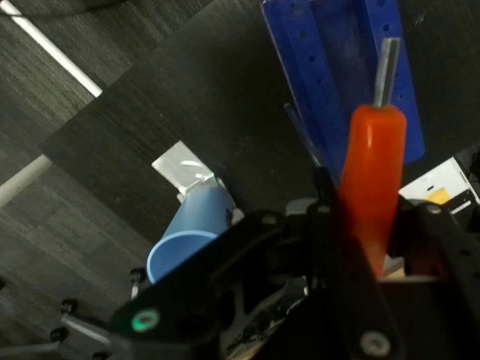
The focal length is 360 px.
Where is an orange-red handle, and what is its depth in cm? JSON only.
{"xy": [371, 176], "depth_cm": 13.5}
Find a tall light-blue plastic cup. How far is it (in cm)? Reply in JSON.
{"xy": [199, 223], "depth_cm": 34.9}
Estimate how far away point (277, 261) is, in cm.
12.4
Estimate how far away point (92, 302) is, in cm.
175.5
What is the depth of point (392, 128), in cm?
13.0
